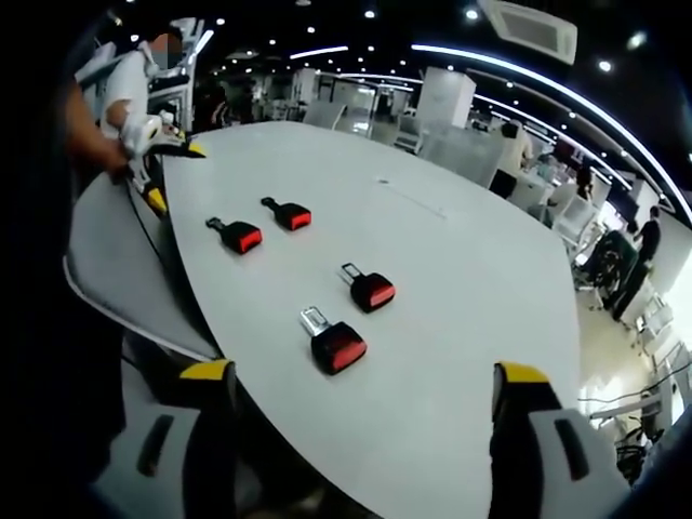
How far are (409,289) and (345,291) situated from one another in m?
0.100

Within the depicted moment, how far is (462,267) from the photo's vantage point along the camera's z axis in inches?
16.29

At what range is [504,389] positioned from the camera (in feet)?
0.227

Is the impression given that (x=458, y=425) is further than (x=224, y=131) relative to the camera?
No

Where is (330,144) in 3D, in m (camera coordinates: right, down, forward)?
(-0.119, -0.598, 1.026)

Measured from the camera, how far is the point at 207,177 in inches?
22.59

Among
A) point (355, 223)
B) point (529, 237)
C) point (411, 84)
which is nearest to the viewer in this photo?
point (355, 223)

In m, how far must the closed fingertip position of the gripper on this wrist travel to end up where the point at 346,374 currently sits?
0.121

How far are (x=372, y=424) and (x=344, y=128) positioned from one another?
17.369 feet

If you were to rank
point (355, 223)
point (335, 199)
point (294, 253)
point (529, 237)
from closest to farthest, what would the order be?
point (294, 253), point (355, 223), point (335, 199), point (529, 237)

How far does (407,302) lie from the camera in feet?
1.065

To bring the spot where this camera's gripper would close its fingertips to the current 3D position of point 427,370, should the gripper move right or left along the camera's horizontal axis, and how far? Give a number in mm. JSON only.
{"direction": "right", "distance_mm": 85}

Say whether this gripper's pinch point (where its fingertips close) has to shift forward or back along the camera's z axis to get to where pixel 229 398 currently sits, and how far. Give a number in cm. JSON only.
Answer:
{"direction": "back", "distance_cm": 5.4}

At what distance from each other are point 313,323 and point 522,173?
321.1cm

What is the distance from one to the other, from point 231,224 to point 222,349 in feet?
0.770

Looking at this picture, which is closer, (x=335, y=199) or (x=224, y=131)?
(x=335, y=199)

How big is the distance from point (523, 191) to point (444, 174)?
2259 millimetres

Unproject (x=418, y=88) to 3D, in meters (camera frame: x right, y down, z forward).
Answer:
(1.567, -4.260, 4.151)

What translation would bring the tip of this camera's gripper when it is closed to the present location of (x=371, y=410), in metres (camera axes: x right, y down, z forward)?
(0.014, 0.089, 0.076)

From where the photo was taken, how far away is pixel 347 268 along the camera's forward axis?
1.170ft

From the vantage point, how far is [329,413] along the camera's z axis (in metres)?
0.193

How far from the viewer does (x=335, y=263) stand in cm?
36.5

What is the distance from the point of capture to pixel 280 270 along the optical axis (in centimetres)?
33.2

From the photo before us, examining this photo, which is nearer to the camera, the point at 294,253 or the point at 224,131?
the point at 294,253

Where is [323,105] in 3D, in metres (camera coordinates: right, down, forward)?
(-0.261, -1.369, 1.613)

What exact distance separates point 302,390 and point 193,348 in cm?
14.1

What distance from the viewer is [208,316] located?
0.247 meters
